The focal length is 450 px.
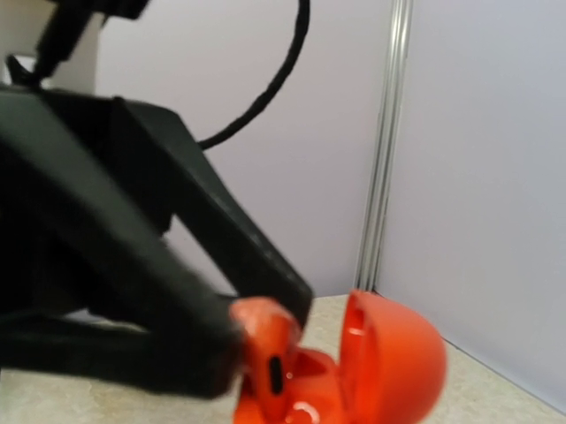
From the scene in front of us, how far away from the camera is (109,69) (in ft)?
2.188

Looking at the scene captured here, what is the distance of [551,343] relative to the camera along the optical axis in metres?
0.613

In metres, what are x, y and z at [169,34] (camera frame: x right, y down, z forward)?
(-0.177, -0.289, 0.695)

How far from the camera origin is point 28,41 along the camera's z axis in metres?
0.113

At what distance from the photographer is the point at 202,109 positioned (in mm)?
754

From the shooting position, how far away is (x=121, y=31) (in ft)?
2.165

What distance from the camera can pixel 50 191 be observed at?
0.255 ft

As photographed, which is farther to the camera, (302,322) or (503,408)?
(503,408)

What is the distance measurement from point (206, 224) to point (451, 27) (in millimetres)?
835

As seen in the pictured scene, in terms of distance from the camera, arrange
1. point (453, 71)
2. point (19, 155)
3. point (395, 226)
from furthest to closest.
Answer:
point (395, 226) > point (453, 71) > point (19, 155)

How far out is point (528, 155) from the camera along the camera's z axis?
0.653 metres

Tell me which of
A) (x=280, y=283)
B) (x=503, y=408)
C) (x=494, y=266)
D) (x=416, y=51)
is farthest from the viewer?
(x=416, y=51)

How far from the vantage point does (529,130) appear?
650 mm

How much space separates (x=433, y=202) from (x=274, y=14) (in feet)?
1.508

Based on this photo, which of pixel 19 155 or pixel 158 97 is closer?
pixel 19 155

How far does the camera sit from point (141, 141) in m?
0.117

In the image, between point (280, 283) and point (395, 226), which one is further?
point (395, 226)

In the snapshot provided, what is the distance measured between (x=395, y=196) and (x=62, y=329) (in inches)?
35.57

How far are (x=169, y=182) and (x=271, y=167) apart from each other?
0.739 meters

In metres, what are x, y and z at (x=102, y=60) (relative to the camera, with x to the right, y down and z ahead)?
(-0.275, -0.237, 0.658)

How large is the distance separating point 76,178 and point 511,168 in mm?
735

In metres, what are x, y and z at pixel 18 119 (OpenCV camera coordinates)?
(-0.053, -0.019, 0.084)
